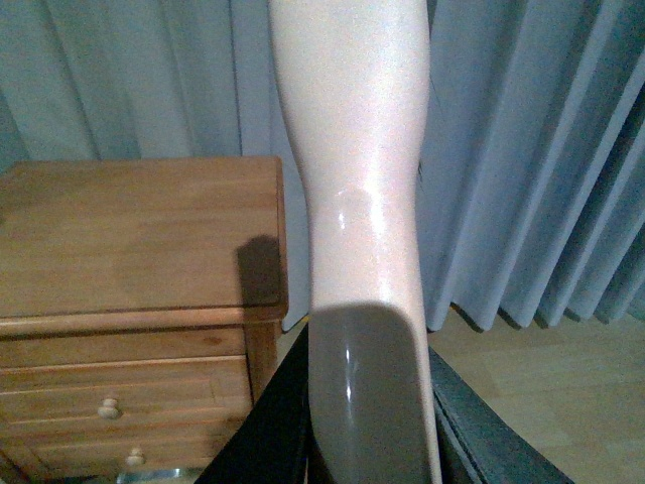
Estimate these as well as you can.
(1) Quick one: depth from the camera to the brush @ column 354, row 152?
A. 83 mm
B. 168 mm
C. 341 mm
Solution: A. 83 mm
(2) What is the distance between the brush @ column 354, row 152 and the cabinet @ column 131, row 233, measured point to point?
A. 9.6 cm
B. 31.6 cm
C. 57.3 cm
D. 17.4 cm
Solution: C. 57.3 cm
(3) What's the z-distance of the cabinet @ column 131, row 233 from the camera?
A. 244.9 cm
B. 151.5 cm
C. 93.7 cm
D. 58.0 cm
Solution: D. 58.0 cm
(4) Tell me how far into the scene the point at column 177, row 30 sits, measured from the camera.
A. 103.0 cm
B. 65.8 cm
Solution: B. 65.8 cm
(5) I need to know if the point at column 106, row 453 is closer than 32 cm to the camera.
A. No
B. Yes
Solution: A. No
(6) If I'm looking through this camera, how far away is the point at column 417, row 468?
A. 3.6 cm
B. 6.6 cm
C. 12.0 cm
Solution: B. 6.6 cm
